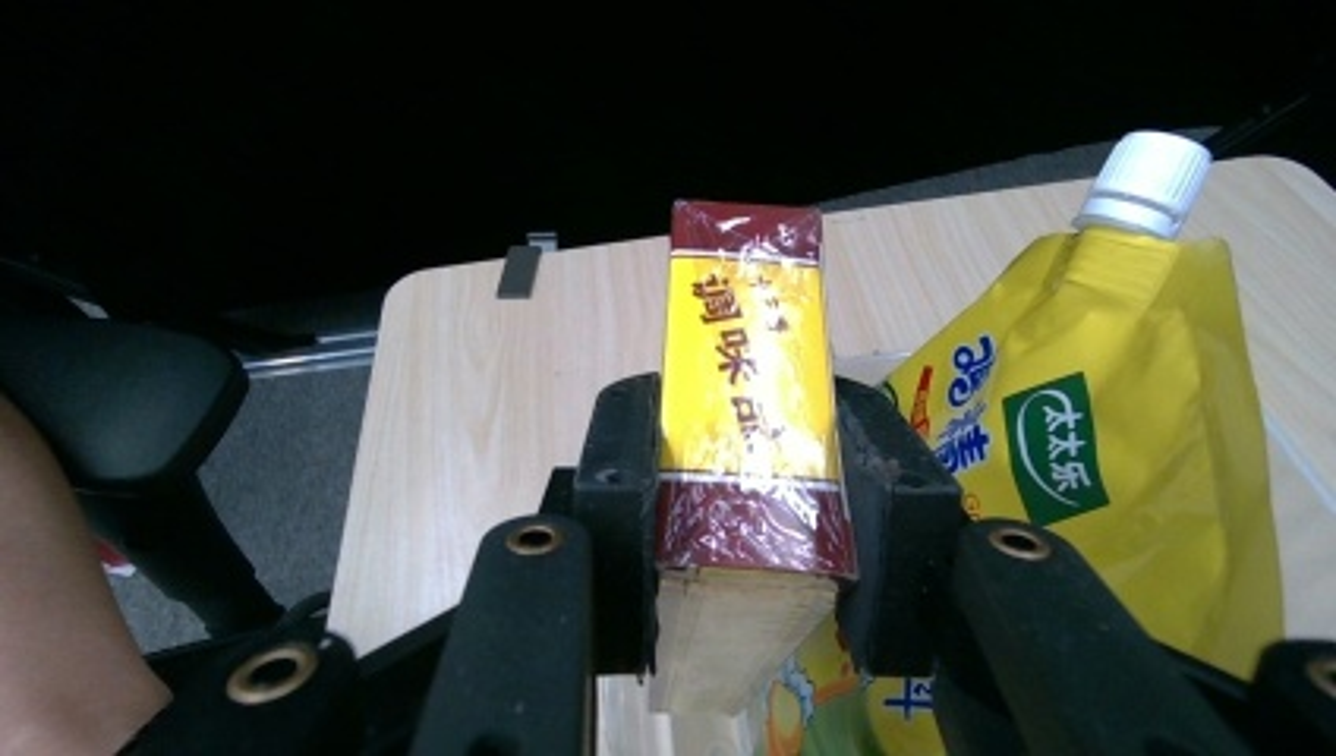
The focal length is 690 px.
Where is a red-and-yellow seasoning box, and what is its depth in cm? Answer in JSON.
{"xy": [754, 511], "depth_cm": 8.1}
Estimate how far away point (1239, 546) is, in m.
0.111
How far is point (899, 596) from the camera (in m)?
0.074
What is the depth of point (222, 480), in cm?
113.9
